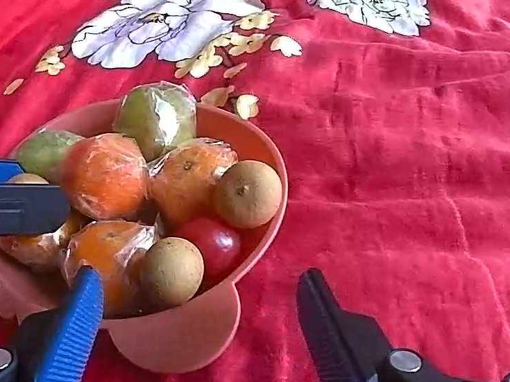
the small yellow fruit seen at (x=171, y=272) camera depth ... 0.143 m
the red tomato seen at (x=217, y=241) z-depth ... 0.158 m
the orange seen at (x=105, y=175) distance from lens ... 0.168 m
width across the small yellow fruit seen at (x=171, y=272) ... 0.023 m
